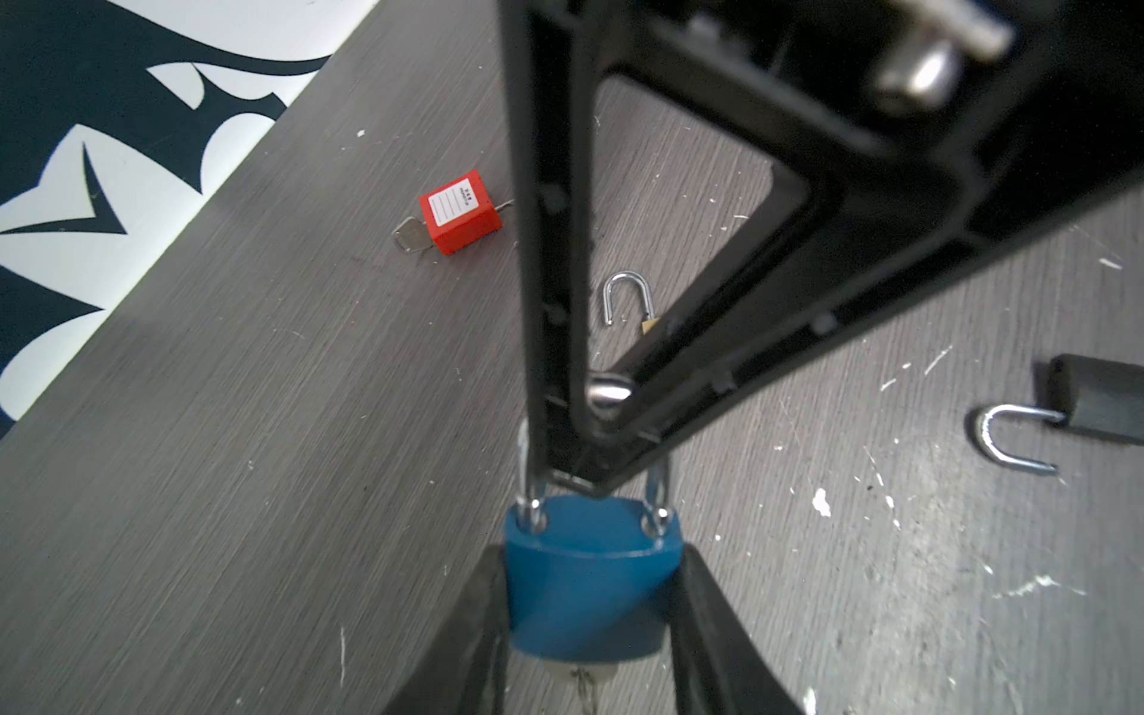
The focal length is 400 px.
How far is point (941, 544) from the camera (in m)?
0.172
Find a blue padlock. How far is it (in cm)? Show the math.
Position in the image: (593, 555)
Edge pixels: (507, 575), (681, 556)
Apparent span = sqrt((681 - 507)^2 + (575 - 556)^2) = 175 px
Physical span: about 3.8 cm
Distance = focal length * physical span / apparent span = 400 * 3.8 / 175 = 8.7 cm
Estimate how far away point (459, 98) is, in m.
0.348
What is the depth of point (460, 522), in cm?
21.2
